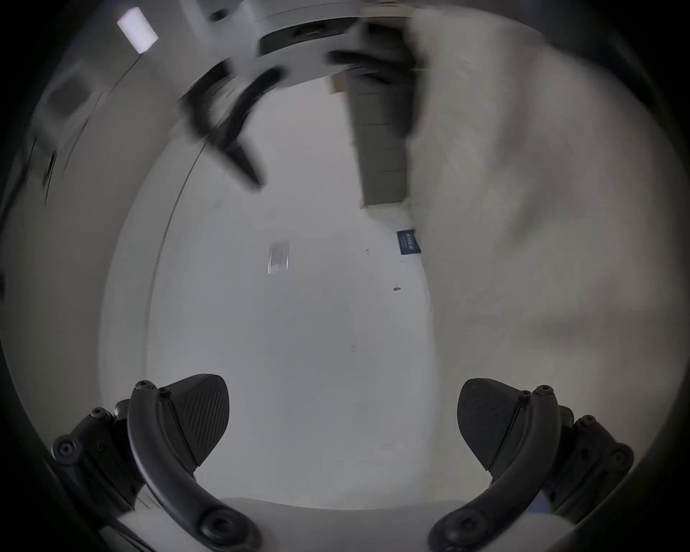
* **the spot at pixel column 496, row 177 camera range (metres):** 0.4
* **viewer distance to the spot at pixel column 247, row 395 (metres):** 1.1
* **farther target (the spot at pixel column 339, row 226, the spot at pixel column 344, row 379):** spot at pixel column 339, row 226
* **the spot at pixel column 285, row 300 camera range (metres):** 1.3
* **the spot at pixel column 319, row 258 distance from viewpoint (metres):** 1.3
